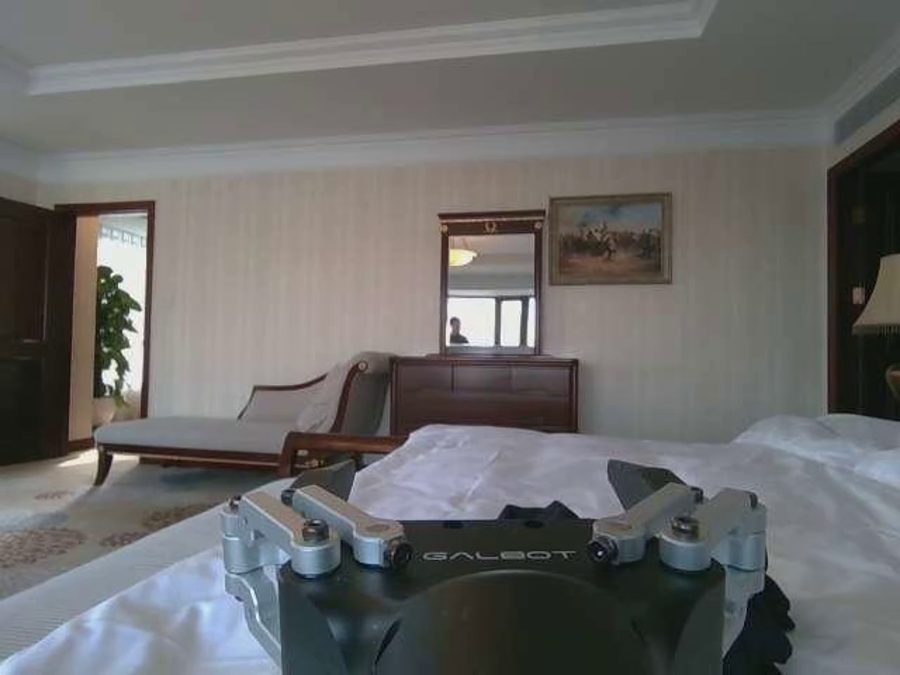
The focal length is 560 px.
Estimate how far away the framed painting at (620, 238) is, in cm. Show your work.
Real size ≈ 76.7 cm
Edges: (550, 240), (670, 238)
Apparent size = √((670 - 550)² + (240 - 238)²) = 120 px
Distance from the camera = focal length × real size / apparent size = 560 × 76.7 / 120 = 357.9 cm
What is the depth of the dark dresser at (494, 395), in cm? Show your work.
Real size ≈ 111.3 cm
Edges: (391, 395), (577, 395)
Apparent size = 577 - 391 = 186 px
Distance from the camera = focal length × real size / apparent size = 560 × 111.3 / 186 = 335.1 cm
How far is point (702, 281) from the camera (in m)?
3.55
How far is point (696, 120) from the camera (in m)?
3.56
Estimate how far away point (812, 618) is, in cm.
52.7
